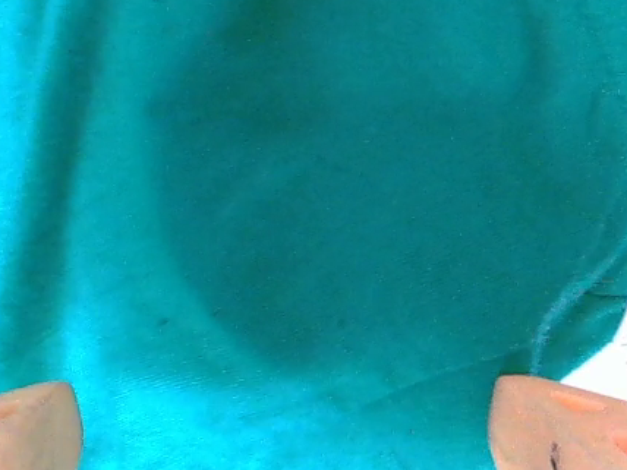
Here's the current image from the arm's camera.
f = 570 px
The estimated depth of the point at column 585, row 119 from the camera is 11 centimetres.
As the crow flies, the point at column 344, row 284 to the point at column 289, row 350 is 2 centimetres.
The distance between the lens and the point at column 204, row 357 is 13 centimetres.
